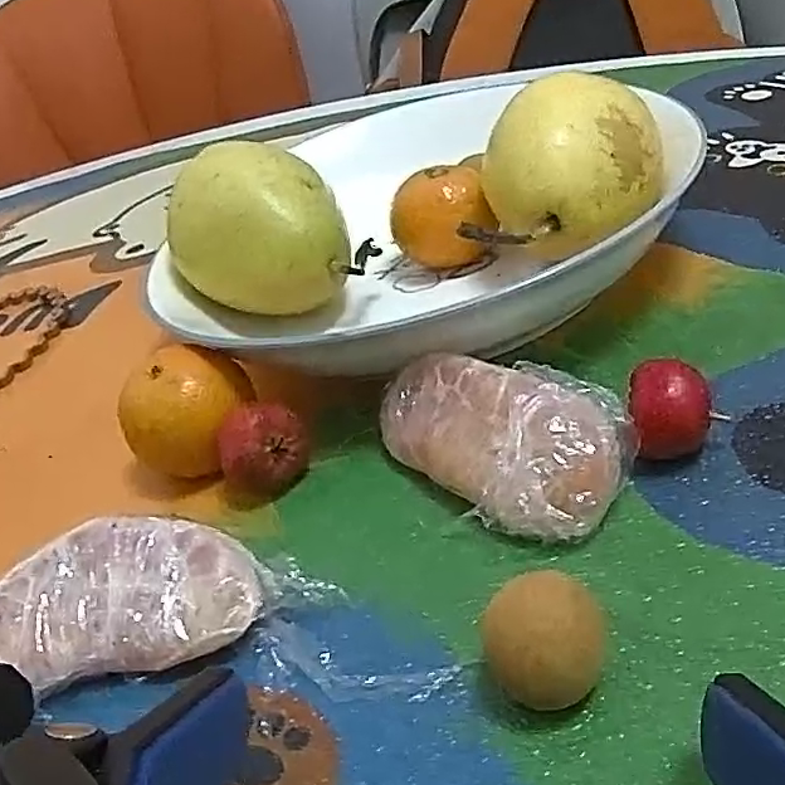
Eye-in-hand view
**Question:** Suppose another picture is butted against this photo's left edge. Is the small tan round fruit near x=544, y=639 nearer that shared border than the opposite edge?
(A) yes
(B) no
**Answer:** B

**Question:** Should the operator aim the camera further left or right to frame the small tan round fruit near x=544, y=639 in the middle?
(A) right
(B) left
**Answer:** A

